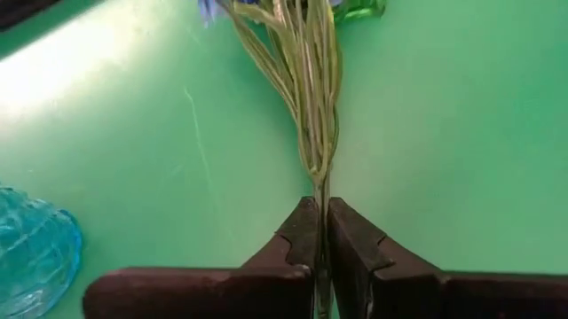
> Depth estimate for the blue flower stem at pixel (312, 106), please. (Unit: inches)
5.3
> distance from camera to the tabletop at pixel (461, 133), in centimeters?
14.8
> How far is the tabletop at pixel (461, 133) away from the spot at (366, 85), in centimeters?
5.5
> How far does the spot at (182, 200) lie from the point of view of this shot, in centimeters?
13.0
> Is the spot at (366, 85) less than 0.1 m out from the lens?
no
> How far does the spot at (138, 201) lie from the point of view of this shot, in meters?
0.129
